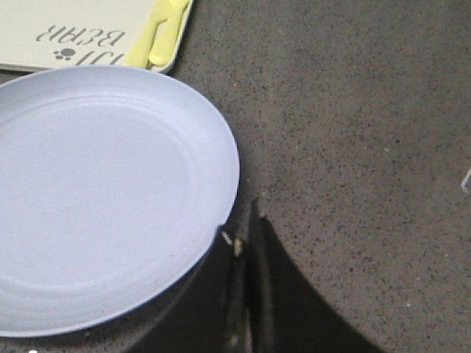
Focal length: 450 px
How far is the plate at (94, 174) beyond where the jaws currently end, along the gripper axis? Measure in cm.
Answer: 20.7 cm
